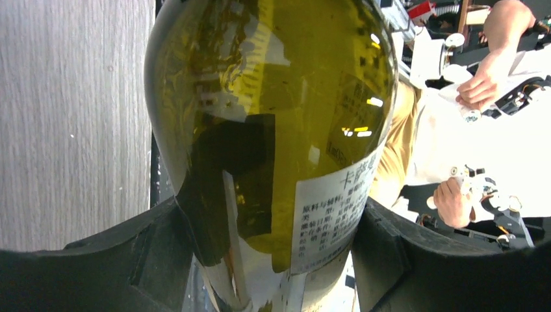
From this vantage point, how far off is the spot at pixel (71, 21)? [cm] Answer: 18.0 cm
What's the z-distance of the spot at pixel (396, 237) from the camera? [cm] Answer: 7.9 cm
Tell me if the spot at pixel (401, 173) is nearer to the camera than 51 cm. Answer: no
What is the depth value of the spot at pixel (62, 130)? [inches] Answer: 7.3 in
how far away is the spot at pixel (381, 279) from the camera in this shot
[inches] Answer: 3.4 in
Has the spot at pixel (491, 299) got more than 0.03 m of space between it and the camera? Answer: yes
